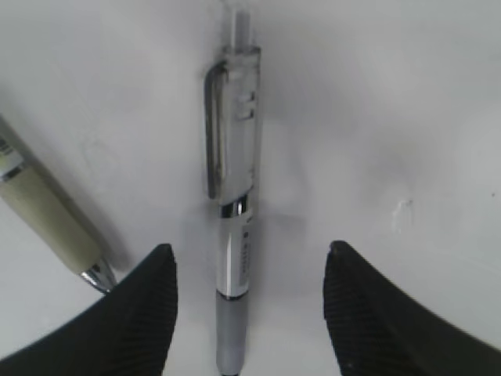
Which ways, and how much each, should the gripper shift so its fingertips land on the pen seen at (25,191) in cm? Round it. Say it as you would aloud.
Seven centimetres left, two centimetres up, one centimetre forward.
